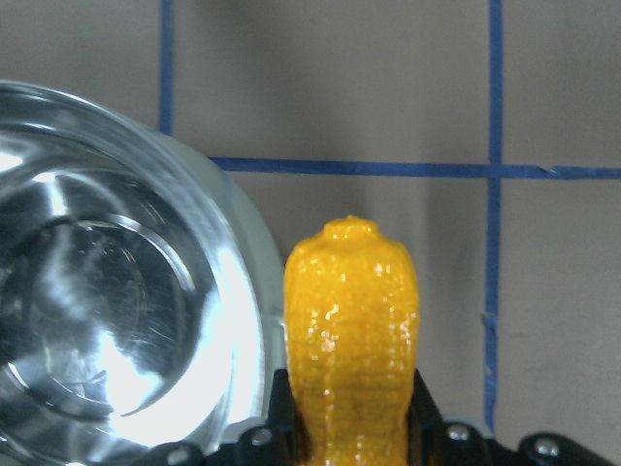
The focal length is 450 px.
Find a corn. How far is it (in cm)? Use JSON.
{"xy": [350, 279], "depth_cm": 13.5}
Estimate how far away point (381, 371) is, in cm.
13.2
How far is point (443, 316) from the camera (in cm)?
32.9
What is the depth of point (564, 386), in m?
0.33
